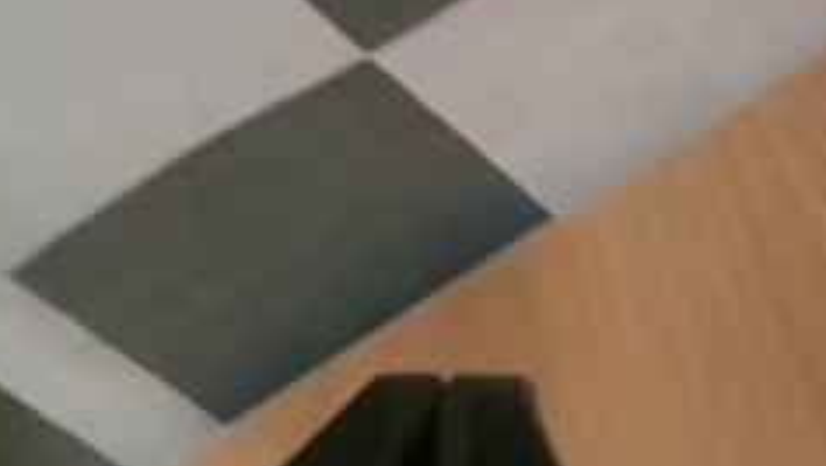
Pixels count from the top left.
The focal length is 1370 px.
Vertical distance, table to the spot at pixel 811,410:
0 cm
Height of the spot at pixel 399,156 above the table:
9 cm
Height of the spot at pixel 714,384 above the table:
0 cm
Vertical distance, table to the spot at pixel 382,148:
10 cm
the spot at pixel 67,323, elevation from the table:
13 cm
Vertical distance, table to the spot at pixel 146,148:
16 cm
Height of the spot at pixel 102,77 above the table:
19 cm
